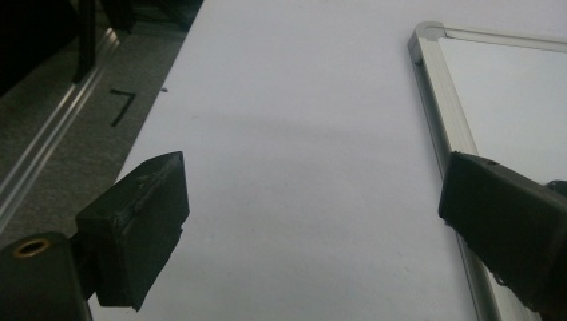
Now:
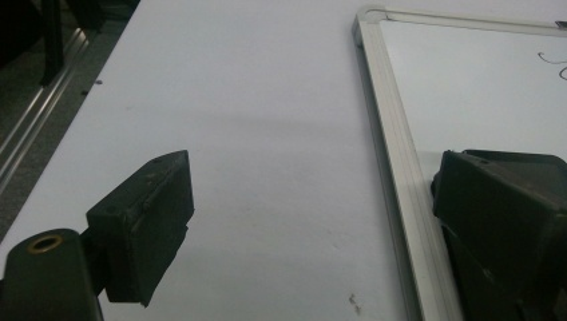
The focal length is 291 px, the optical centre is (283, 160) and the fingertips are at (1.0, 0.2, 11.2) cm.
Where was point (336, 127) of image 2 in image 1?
[397, 143]
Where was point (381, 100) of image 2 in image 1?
[446, 117]
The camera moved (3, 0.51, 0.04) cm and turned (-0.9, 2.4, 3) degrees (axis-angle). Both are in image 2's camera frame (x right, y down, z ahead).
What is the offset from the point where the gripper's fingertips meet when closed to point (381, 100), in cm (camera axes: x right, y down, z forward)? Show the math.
Same point in image 1: (446, 117)
Lens distortion: small
Corrected for the turn = (446, 117) rotated by (0.9, -2.4, -3) degrees = (428, 105)
Shift in x = 428 - 381 = 47 px
Pixels from centre = 428 - 283 = 145 px
Depth = (focal length * move right - pixels from centre * move ahead) / shift = (291 * 3 - 145 * 0.04) / 47 = (873 - 5.8) / 47 = 867.2 / 47 = 18.5 cm
Right of the camera = (x - centre x) * depth / focal length = (381 - 283) * 18.5 / 291 = 6.2 cm
Down from the camera = (y - centre y) * depth / focal length = (100 - 160) * 18.5 / 291 = -3.8 cm
Offset = (right, down, depth) - fingertips = (6.2, -3.8, 18.5) - (1.0, 0.2, 11.2) = (5.2, -4.0, 7.3) cm
Would closing now pinch that exact spot? no
